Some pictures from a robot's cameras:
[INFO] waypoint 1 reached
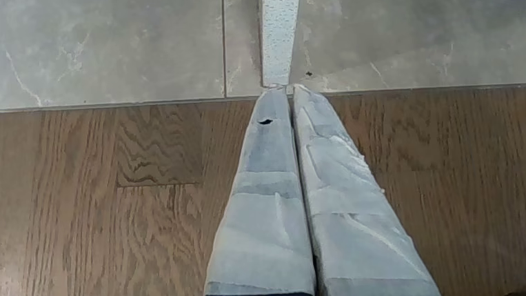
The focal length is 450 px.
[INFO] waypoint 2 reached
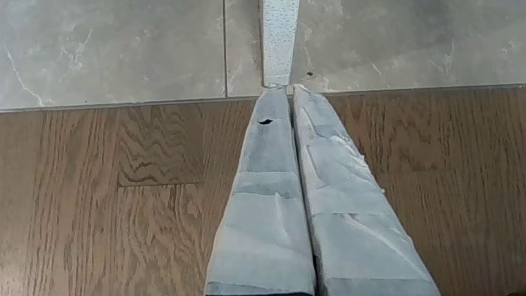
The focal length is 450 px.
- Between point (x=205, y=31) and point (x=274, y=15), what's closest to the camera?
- Point (x=274, y=15)
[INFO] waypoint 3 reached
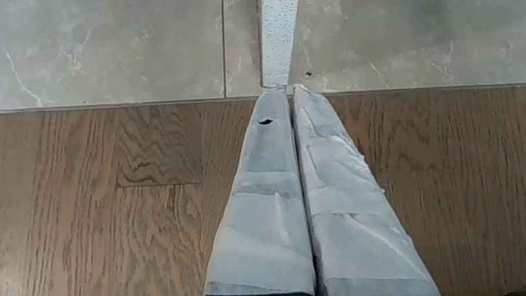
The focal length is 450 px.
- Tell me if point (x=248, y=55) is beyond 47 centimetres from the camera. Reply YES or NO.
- YES
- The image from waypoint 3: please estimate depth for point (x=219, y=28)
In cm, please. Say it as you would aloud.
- Seventy-five centimetres
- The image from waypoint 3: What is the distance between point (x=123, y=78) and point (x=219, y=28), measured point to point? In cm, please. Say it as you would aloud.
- Eighteen centimetres
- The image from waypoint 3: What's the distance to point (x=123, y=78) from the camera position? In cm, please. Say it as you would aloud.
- Seventy-two centimetres
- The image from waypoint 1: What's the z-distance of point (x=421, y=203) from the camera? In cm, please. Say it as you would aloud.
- Sixty-seven centimetres
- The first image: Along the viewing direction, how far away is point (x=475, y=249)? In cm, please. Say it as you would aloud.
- Sixty-six centimetres
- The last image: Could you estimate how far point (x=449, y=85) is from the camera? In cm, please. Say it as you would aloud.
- Seventy-two centimetres
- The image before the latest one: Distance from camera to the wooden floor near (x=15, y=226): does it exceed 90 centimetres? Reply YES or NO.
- NO
